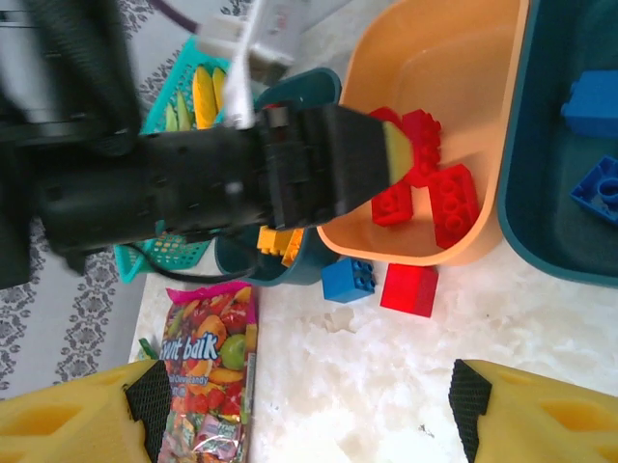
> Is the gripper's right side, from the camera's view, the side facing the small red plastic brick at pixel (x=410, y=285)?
Yes
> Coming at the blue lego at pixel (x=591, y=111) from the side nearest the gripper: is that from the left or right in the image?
Left
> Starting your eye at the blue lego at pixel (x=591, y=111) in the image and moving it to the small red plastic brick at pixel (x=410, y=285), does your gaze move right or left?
Left
